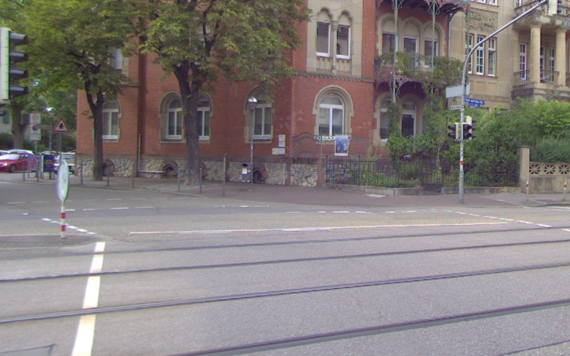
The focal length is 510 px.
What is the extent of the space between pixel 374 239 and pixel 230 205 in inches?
272

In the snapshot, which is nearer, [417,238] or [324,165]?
[417,238]

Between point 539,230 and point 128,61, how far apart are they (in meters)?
26.4

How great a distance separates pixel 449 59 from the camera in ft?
80.7

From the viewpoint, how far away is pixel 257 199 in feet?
56.5

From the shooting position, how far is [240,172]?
2146cm

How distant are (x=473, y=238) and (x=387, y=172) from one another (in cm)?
1215

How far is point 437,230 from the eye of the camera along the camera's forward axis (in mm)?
9611

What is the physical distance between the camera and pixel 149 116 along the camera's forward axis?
99.4 ft

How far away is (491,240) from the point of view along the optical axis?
839cm

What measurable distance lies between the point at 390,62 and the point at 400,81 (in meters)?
2.81

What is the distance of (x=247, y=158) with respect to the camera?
1027 inches

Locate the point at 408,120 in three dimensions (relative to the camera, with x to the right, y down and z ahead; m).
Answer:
(7.53, -3.37, 30.15)

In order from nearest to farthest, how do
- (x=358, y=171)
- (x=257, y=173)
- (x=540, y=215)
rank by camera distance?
1. (x=540, y=215)
2. (x=358, y=171)
3. (x=257, y=173)

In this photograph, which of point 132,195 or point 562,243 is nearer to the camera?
point 562,243

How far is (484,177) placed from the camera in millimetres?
21227

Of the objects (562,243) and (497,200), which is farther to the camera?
(497,200)

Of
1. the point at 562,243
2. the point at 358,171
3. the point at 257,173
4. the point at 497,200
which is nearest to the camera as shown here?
the point at 562,243

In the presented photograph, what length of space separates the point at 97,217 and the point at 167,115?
19403mm

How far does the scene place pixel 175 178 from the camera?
81.4 feet

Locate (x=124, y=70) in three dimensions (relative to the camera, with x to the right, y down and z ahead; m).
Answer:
(-9.17, -6.04, 30.77)

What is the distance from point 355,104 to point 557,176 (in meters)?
10.3

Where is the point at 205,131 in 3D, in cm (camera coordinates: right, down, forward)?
(-427, -249, 2850)
